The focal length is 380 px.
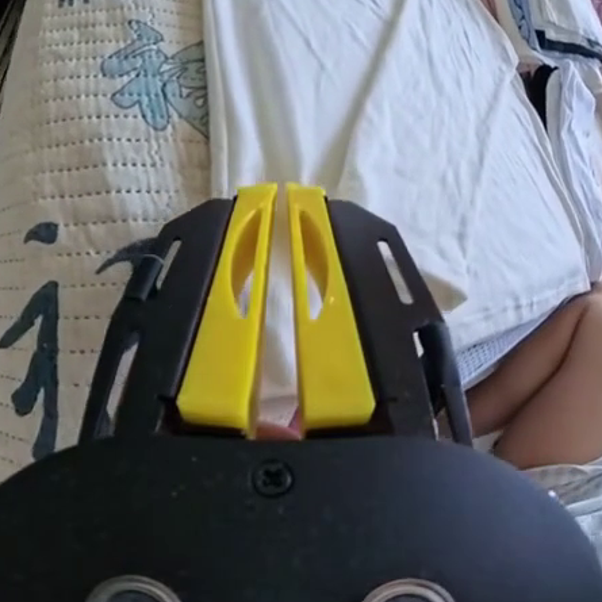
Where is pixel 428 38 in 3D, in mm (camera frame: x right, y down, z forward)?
(129, -242, 292)

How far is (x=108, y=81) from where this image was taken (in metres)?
0.14

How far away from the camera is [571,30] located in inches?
17.16

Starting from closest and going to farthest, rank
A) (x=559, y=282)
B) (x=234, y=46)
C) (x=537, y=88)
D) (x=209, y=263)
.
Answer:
(x=209, y=263), (x=234, y=46), (x=559, y=282), (x=537, y=88)

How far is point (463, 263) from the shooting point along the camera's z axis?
0.22 meters

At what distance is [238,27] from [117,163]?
0.372 ft

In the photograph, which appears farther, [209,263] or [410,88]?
[410,88]

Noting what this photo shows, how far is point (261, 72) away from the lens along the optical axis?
0.581 ft

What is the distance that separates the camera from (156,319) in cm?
7.9

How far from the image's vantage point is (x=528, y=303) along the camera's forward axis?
299 mm

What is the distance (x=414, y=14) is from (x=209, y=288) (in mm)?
366

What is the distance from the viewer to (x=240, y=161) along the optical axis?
6.39 inches

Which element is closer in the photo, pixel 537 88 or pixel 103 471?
pixel 103 471

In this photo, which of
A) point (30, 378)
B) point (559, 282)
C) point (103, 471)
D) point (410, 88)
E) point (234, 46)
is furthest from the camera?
point (559, 282)

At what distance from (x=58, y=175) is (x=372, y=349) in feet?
0.48

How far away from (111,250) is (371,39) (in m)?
0.25

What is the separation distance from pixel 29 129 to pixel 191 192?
0.09 m

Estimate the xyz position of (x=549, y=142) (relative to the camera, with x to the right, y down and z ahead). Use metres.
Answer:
(0.380, -0.208, 0.464)

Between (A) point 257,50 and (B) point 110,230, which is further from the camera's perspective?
(A) point 257,50

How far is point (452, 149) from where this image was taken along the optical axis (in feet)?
0.85

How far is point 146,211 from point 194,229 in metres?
0.06

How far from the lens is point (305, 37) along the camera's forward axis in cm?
20.0

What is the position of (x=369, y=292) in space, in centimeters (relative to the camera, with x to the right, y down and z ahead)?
(1.6, -0.1, 8.7)
